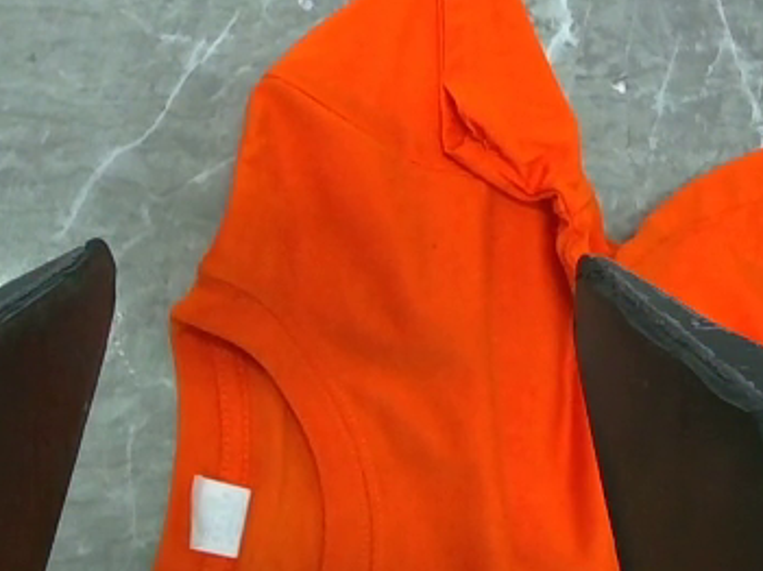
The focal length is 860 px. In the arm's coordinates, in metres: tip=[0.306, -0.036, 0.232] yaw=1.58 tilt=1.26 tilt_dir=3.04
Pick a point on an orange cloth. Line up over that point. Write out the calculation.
Orange cloth: pixel (373, 356)
Where the gripper would land: (179, 392)
Offset right in the image ≈ 0.080 m
Offset up in the image ≈ 0.019 m
Image right, in the arm's axes = (cos(yaw), sin(yaw)) = (cos(1.58), sin(1.58)) = (-0.009, 1.000)
Image up, in the arm's axes = (-sin(yaw), cos(yaw)) = (-1.000, -0.009)
Move = offset right × image right + offset up × image up = 0.080 × (-0.009, 1.000) + 0.019 × (-1.000, -0.009) = (-0.020, 0.080) m
Target = tip + move = (0.306, -0.036) + (-0.020, 0.080) = (0.286, 0.044) m
Length of the move = √((-0.020)² + 0.080²) = 0.082 m
Lined up already (within 0.02 m)? 0.082 ≥ 0.02, so no
